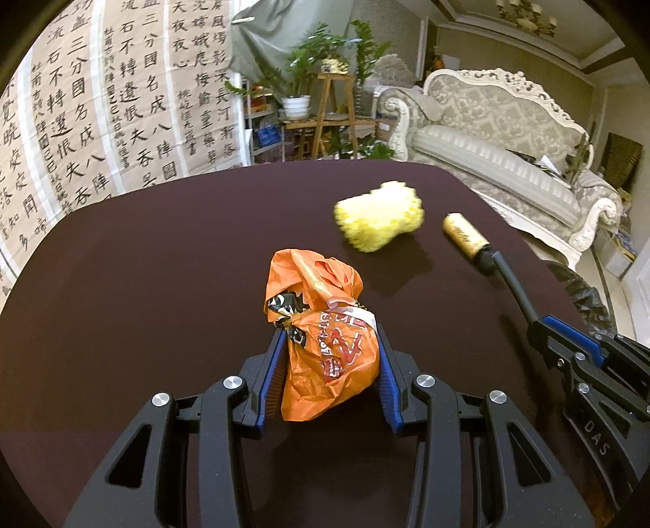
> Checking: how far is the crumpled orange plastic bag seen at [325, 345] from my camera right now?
3.7 in.
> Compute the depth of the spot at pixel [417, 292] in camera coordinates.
7.2 in.
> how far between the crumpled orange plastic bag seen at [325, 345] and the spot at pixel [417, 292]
4.4 in.
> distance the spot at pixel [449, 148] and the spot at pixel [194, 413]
66.4 in.
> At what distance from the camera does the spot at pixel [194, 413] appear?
2.4 in.
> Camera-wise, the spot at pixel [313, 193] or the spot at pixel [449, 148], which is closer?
The spot at pixel [313, 193].
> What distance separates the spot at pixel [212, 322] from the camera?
6.1 in.
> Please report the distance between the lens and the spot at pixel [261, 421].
2.4 in.
